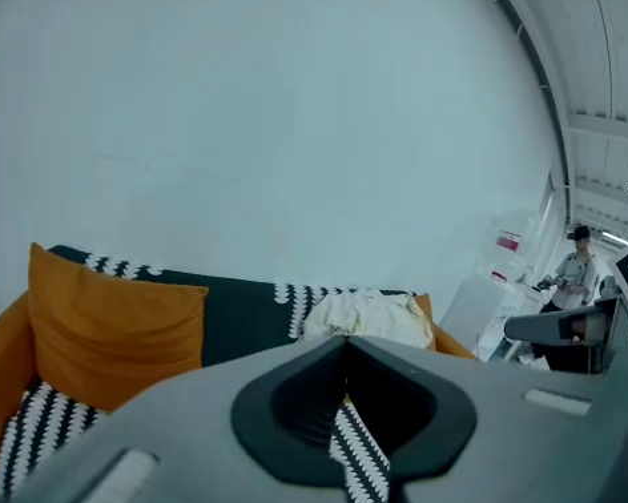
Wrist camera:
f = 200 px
**At what distance from the camera does the spot at pixel (226, 321) appear, in cm? No need to be exact.**
59 cm

**Given the spot at pixel (198, 302) and the spot at pixel (337, 225), return the one farther from the camera.**
The spot at pixel (337, 225)

**Now find how far the spot at pixel (226, 321) is from the spot at pixel (337, 225). Give it in cm. No need to be exact.**
47 cm

**Let me know the depth of the spot at pixel (526, 169). Give it in cm. No need to be exact.**
104 cm

**So how far away from us is the spot at pixel (226, 104) in this picture, in cm? No need to be exact.**
45 cm

**Report the depth value at the spot at pixel (397, 193). Give it in cm. No need to be exact.**
72 cm

